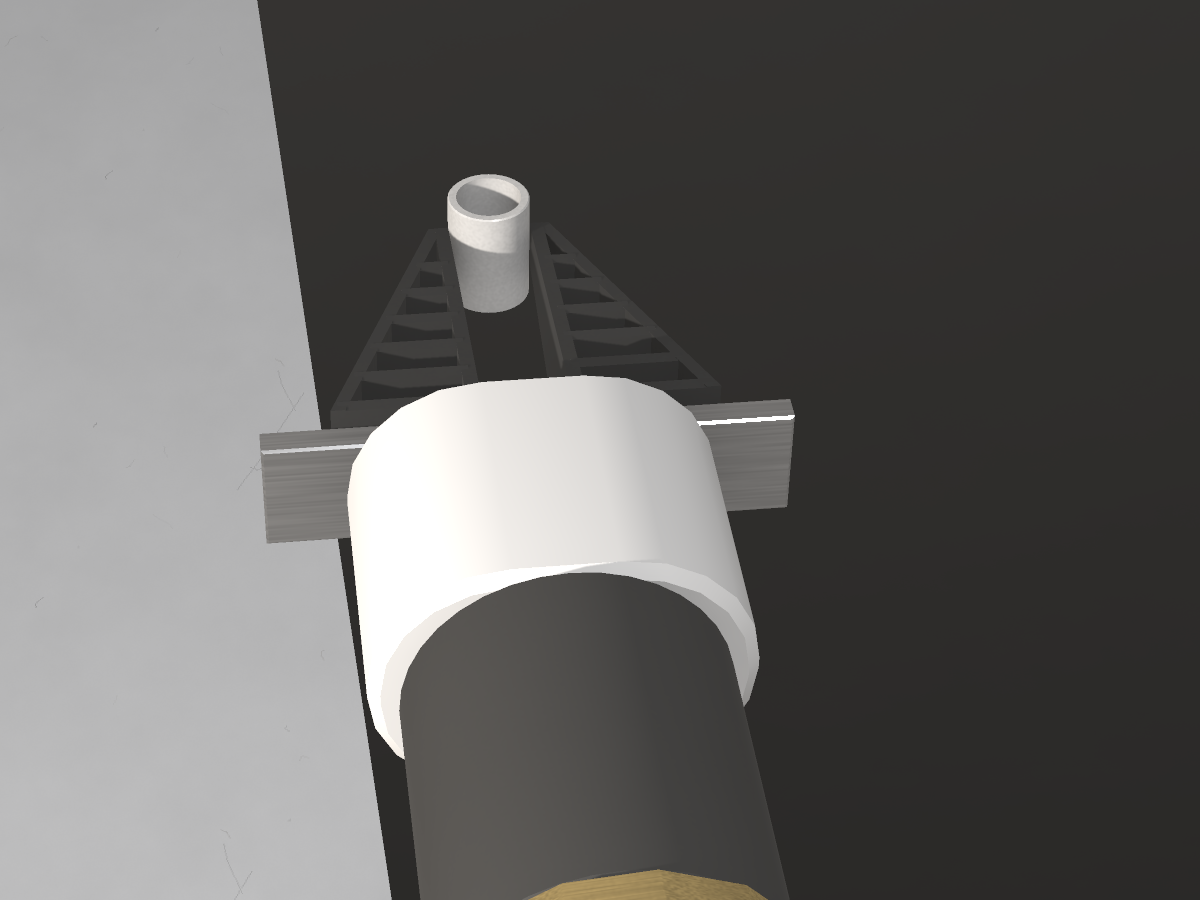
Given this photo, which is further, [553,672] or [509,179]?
[509,179]

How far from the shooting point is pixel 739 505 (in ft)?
1.904

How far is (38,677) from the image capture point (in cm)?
149.9

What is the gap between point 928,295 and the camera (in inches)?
38.52

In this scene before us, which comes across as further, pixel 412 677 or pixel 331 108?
pixel 331 108

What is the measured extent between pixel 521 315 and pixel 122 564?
596 millimetres

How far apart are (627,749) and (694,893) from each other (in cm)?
3.3

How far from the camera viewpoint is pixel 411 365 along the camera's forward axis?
0.582m

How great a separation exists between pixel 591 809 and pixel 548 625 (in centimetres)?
4.3

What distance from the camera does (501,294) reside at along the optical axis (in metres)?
0.627

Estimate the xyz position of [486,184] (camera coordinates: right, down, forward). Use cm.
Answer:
(-2.4, -5.6, 62.7)

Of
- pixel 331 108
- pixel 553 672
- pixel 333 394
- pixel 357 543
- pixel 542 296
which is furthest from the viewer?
pixel 333 394

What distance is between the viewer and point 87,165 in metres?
1.692

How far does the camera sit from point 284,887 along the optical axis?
1.431 m

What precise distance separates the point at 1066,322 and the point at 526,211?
40.7cm

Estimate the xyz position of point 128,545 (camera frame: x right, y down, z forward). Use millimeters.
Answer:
(-246, 50, 1544)

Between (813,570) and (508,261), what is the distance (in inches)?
20.26

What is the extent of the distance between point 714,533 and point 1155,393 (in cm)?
51.8

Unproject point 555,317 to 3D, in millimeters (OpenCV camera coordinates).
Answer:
(-9, -26, 591)

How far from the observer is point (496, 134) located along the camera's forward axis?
0.918 m

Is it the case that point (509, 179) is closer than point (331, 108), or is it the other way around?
point (509, 179)

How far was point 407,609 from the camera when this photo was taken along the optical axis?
513 millimetres

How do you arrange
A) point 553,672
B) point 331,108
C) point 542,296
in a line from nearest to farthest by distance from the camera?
point 553,672
point 542,296
point 331,108
